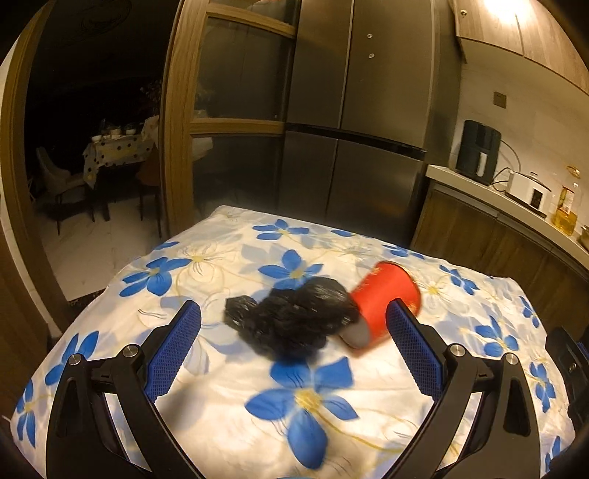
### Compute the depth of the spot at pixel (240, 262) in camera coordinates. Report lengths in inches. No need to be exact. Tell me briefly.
The distance from the camera to the spot at pixel (240, 262) is 12 inches.

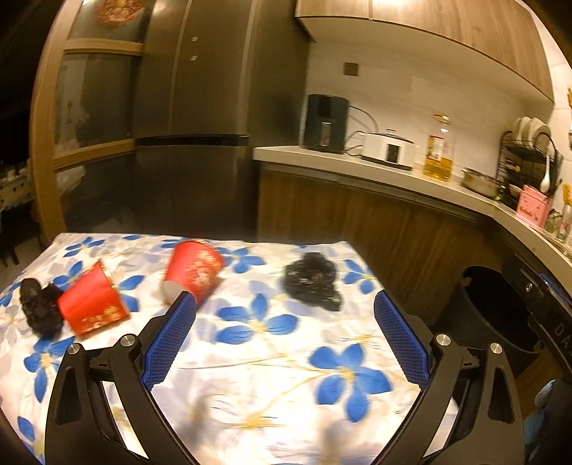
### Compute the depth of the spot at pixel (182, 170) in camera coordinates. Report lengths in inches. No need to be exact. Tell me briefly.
The distance from the camera to the spot at pixel (182, 170) is 34 inches.

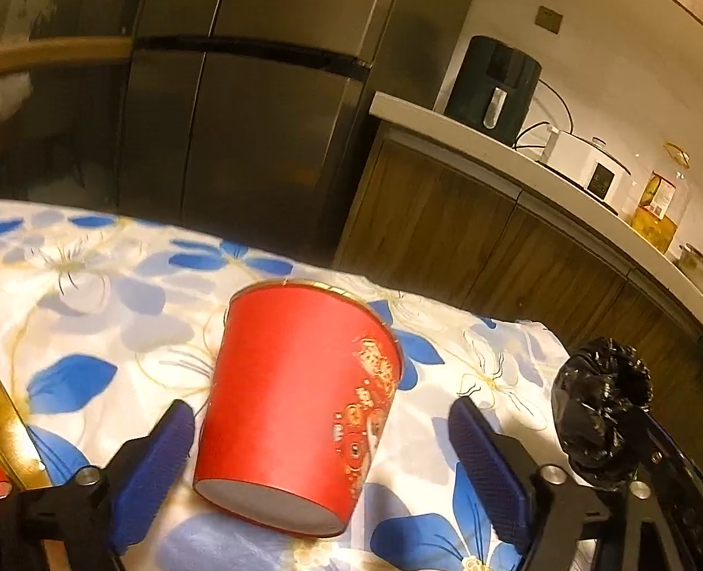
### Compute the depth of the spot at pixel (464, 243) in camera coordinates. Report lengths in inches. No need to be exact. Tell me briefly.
The distance from the camera to the spot at pixel (464, 243) is 28 inches.

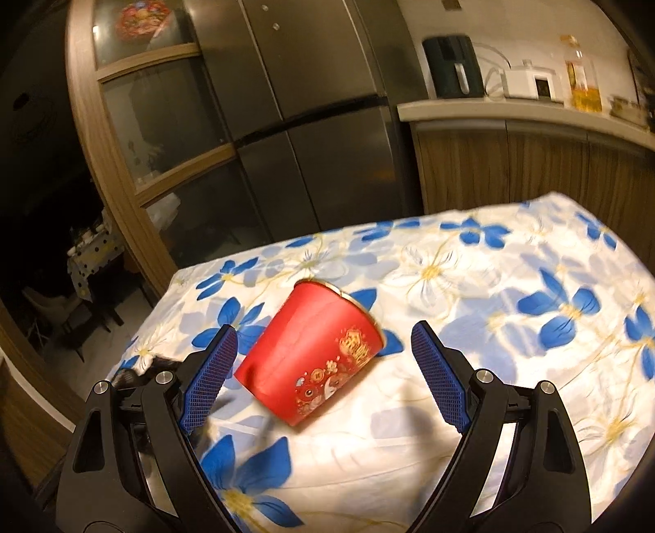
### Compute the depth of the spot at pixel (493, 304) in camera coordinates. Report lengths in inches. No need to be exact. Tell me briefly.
The distance from the camera to the spot at pixel (493, 304) is 7 inches.

